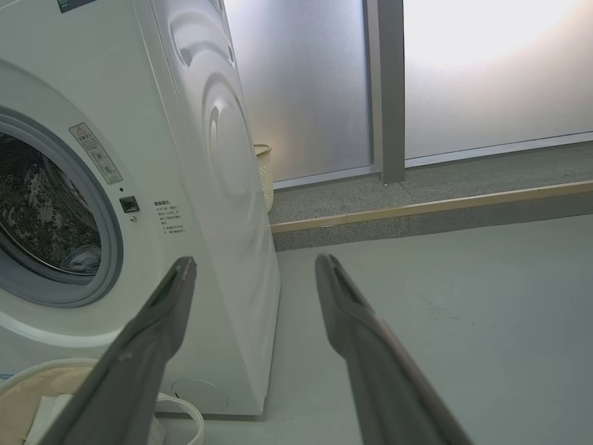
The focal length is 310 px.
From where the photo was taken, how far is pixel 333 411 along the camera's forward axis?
1.984 feet

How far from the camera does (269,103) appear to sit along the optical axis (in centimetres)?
121.7

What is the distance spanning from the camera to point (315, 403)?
62.3 centimetres

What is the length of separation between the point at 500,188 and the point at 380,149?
16.68 inches

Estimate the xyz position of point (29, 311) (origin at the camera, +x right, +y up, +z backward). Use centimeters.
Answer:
(-50.6, -17.2, -50.3)

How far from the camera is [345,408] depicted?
1.975ft

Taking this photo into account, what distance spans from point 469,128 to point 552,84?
314mm

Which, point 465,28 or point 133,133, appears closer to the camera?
point 133,133

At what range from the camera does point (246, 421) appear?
595 mm

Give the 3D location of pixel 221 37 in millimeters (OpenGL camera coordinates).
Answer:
(-144, 357, -561)

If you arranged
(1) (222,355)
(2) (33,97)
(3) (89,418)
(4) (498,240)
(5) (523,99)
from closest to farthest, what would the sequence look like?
(3) (89,418) < (2) (33,97) < (1) (222,355) < (4) (498,240) < (5) (523,99)

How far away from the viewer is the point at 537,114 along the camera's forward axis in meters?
1.269

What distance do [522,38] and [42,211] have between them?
1.578m

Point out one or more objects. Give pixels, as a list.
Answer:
- pale woven bin [264, 173]

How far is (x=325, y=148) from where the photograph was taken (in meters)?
1.315

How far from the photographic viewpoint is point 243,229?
1.955 feet

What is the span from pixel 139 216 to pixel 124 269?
11.0cm

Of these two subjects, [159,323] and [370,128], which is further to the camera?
[370,128]
